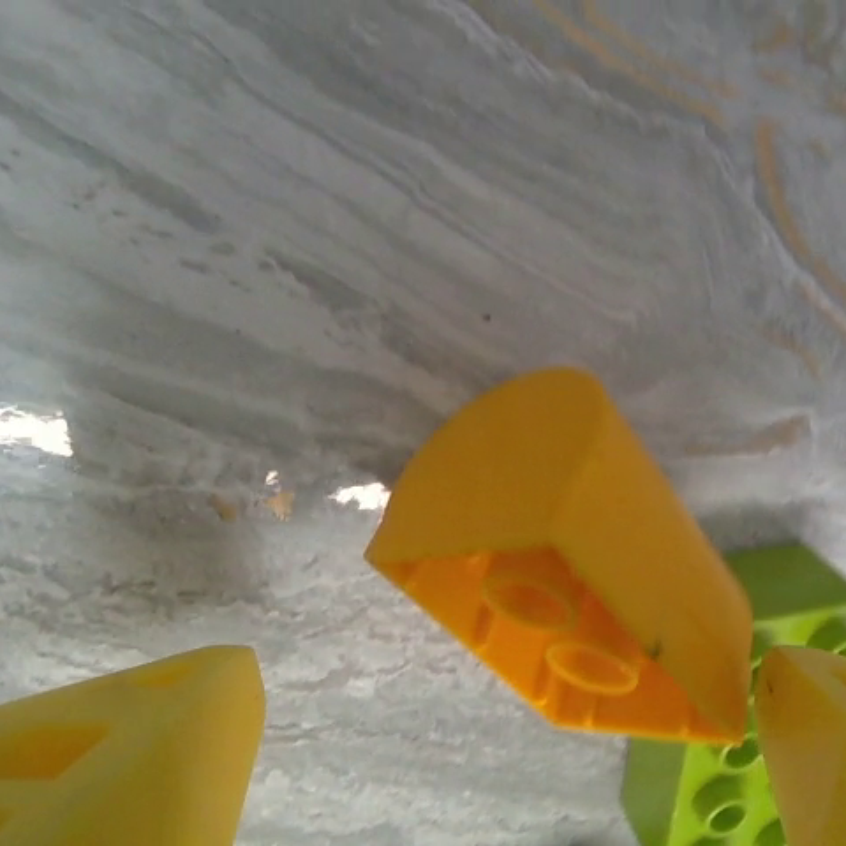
To bring the orange lego at column 534, row 529 horizontally closer to the green brick at column 688, row 794, is moving it rightward in the image the wrong way? no
Which way would a fan aimed from the green brick at column 688, row 794 at the orange lego at column 534, row 529 push the air, right or left as seen by the camera? left
